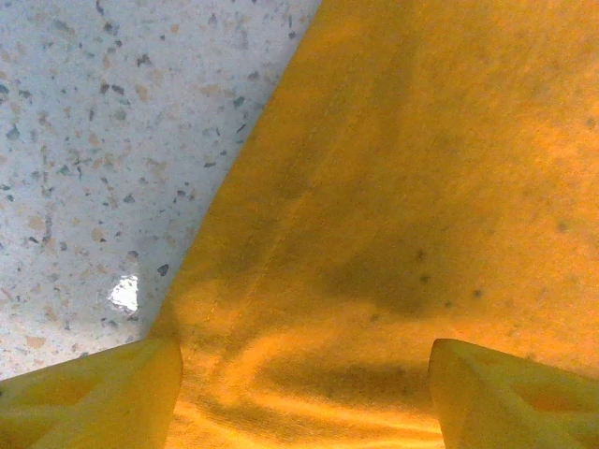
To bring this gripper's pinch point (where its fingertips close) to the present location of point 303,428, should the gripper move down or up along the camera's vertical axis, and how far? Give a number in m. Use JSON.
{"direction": "down", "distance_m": 0.028}

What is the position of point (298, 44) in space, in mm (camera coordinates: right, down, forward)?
(0, -43, 86)

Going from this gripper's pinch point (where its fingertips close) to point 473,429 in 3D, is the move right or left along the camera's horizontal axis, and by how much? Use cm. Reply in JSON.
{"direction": "right", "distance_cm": 3.3}

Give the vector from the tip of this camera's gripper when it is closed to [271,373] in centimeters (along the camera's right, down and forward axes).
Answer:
(-0.9, 0.9, 1.2)

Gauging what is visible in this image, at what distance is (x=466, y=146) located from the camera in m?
0.09

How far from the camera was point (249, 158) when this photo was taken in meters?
0.09

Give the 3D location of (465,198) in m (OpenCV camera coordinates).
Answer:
(0.044, -0.007, 0.096)

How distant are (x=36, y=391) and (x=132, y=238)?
4.0 centimetres

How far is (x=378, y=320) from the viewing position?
4.07 inches

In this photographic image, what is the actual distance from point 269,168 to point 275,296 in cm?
3.4

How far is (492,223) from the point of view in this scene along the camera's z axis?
0.10 metres

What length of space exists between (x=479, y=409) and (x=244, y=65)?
0.291 feet

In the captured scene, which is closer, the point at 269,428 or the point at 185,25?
the point at 185,25

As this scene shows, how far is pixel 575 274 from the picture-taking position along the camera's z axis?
0.10 metres

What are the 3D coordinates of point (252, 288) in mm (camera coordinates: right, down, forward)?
(-13, 17, 99)

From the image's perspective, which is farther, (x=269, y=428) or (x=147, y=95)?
(x=269, y=428)

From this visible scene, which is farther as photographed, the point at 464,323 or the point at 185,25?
the point at 464,323

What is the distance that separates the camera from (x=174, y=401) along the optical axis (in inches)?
3.58

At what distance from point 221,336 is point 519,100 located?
0.327 ft

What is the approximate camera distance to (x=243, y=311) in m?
0.10

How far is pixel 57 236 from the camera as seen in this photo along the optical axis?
0.09 m

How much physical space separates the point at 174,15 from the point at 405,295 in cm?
9.1

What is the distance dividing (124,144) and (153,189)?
1.3 cm

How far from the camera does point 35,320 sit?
0.329ft

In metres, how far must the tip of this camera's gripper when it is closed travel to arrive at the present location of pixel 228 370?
0.03
